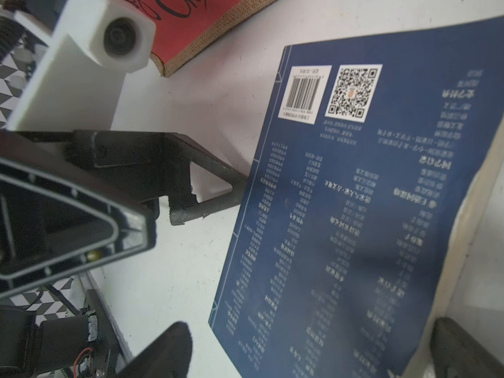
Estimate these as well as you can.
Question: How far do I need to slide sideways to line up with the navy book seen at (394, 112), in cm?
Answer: 4 cm to the right to line up with the navy book seen at (394, 112).

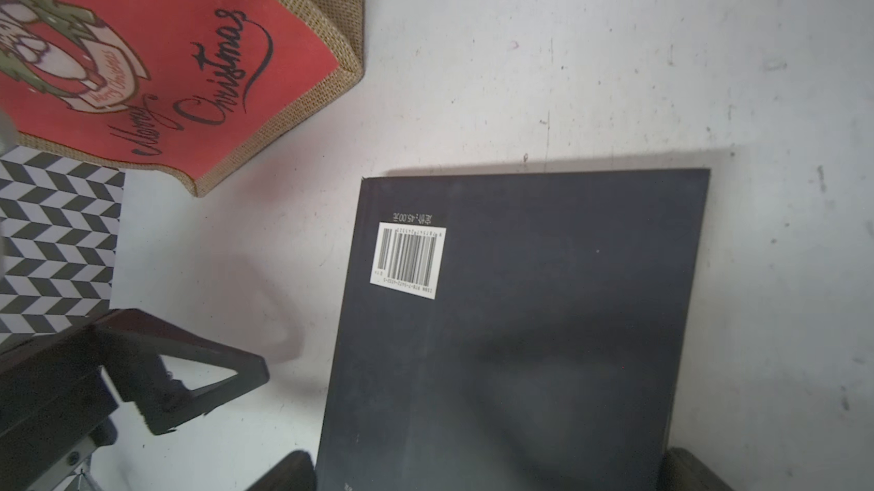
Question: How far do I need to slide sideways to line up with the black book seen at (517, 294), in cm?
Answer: 2 cm to the right to line up with the black book seen at (517, 294).

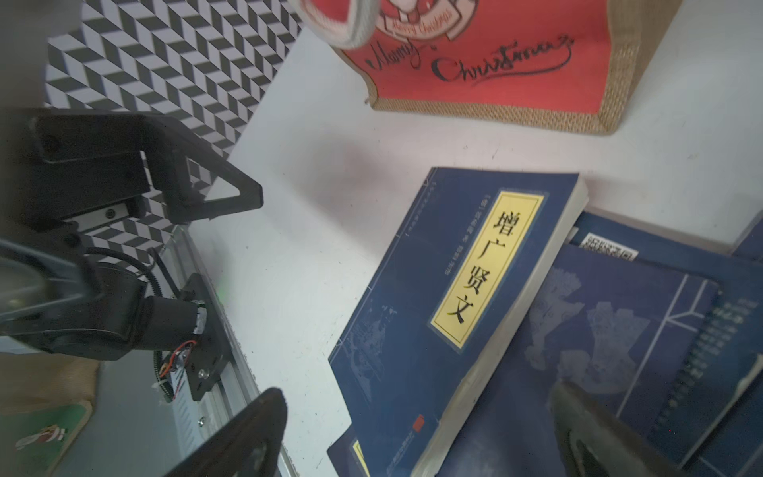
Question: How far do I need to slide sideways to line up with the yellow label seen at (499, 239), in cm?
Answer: 6 cm to the right to line up with the yellow label seen at (499, 239).

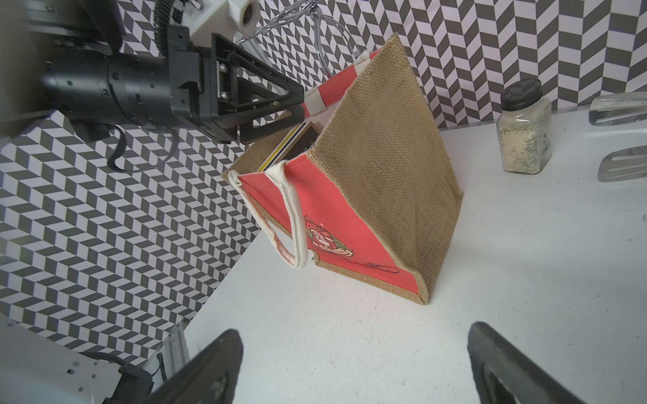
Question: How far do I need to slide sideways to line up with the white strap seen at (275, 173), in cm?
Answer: 5 cm to the left to line up with the white strap seen at (275, 173).

